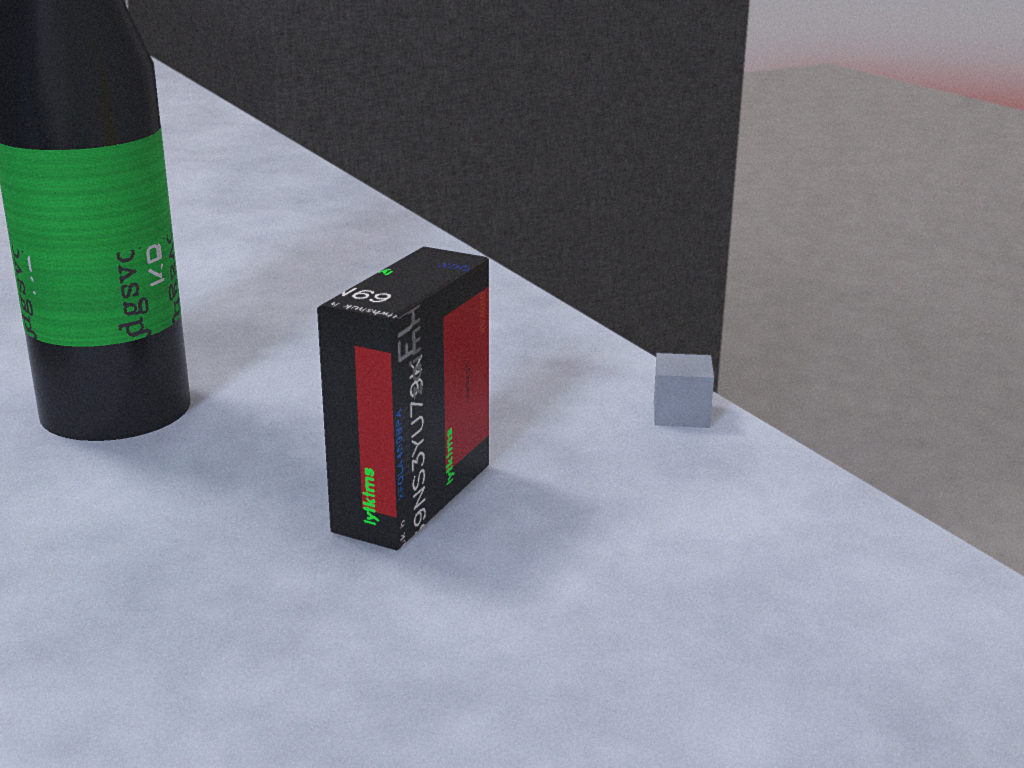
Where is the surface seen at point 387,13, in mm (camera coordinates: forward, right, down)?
(1294, -127, -378)

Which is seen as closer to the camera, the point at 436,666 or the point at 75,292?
the point at 436,666

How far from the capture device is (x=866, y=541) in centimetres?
43.1

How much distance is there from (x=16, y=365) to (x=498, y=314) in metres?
0.222

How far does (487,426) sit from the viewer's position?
0.469m

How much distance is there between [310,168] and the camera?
2.832 ft

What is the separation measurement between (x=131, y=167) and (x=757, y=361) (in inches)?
96.78

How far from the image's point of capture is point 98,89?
44.3cm

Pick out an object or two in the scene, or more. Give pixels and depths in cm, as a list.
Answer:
- cube [683, 390]: 50.3 cm

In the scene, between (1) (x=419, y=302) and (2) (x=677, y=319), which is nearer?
(1) (x=419, y=302)

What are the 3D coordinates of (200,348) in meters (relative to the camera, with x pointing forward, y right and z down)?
(0.578, -0.142, -0.016)

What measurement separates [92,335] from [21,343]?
4.96 inches

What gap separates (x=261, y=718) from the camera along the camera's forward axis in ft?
1.133

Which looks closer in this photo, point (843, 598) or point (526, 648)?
point (526, 648)

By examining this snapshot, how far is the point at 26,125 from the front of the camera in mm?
444

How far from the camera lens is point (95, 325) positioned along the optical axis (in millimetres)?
475

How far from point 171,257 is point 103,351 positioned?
0.148 feet

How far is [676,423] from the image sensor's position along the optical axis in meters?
0.509
